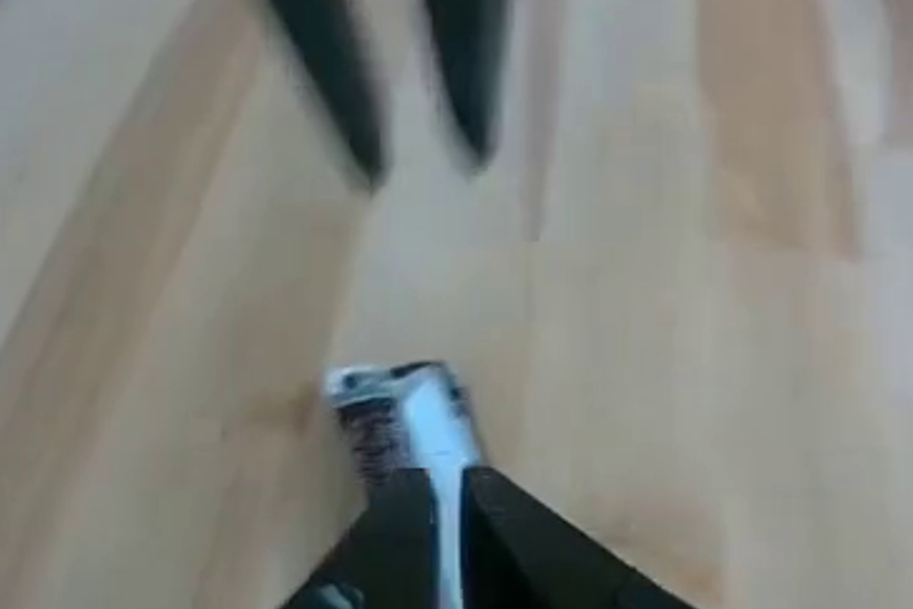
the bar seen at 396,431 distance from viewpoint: 0.16 metres
